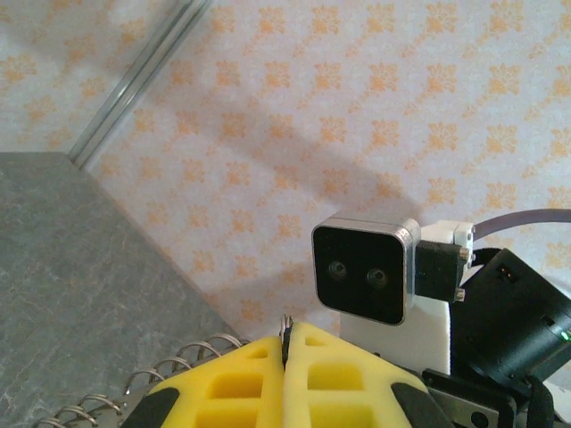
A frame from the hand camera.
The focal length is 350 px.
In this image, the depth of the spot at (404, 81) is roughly 59.5 centimeters.
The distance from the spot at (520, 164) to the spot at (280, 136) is 41.2 centimeters.
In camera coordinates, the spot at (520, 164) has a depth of 58.0 centimeters.
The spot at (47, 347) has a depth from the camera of 41.0 centimeters.
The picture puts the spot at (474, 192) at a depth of 60.3 centimeters.
